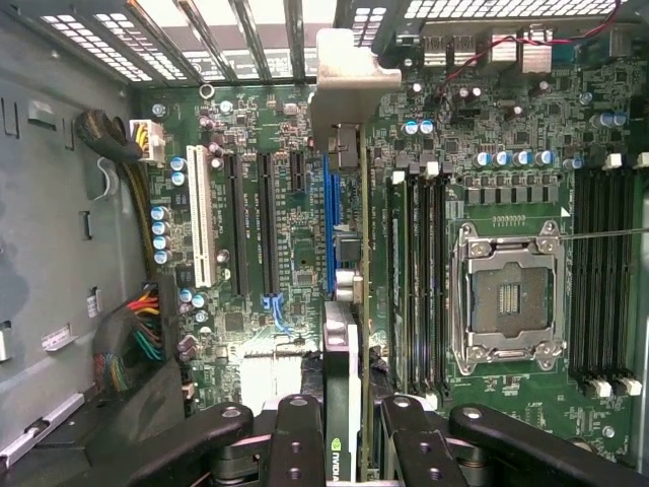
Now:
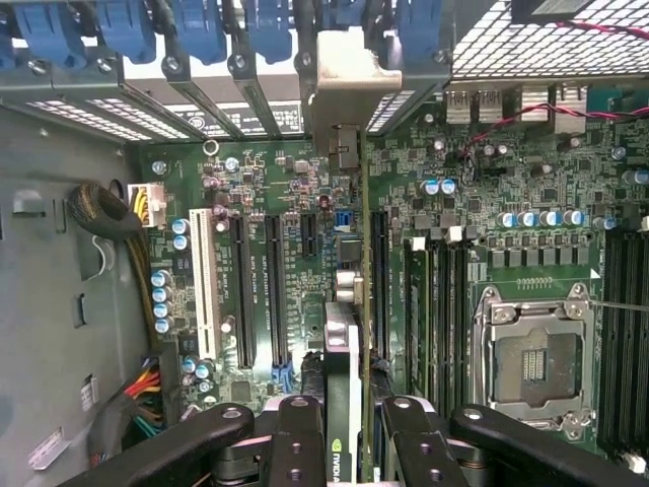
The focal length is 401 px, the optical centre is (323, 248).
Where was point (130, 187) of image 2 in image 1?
[132, 122]
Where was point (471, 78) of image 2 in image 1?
[444, 19]
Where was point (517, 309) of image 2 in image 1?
[492, 244]
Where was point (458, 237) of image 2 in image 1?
[436, 172]
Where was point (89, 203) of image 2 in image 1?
[95, 124]
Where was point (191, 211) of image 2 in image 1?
[188, 147]
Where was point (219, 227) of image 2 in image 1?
[214, 163]
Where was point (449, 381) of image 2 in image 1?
[429, 314]
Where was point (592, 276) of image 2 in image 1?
[563, 214]
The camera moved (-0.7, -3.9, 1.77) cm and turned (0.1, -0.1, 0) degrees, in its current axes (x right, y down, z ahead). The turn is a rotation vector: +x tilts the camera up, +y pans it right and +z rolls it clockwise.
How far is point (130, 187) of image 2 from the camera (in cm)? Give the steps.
Same point in image 1: (132, 122)
Lens distortion: small
Corrected for the turn = (132, 122) rotated by (-0.1, 0.1, 0) degrees = (133, 123)
Disparity in y = 123 − 187 = -64 px
Pixels from centre = 123 − 248 = -125 px
Depth = (focal length × move down − pixels from centre × move ahead) ÷ disparity = (401 × (-3.9) − (-125) × 1.77) ÷ (-64) = (-1563.9 − (-221.25)) ÷ (-64) = -1342.65 ÷ (-64) = 21.0 cm
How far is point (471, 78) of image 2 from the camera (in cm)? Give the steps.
Same point in image 1: (444, 19)
Lens distortion: small
Corrected for the turn = (444, 19) rotated by (-0.1, 0.1, 0) degrees = (445, 20)
Disparity in y = 20 − 78 = -58 px
Pixels from centre = 20 − 248 = -228 px
Depth = (focal length × move down − pixels from centre × move ahead) ÷ disparity = (401 × (-3.9) − (-228) × 1.77) ÷ (-58) = (-1563.9 − (-403.56)) ÷ (-58) = -1160.34 ÷ (-58) = 20.0 cm
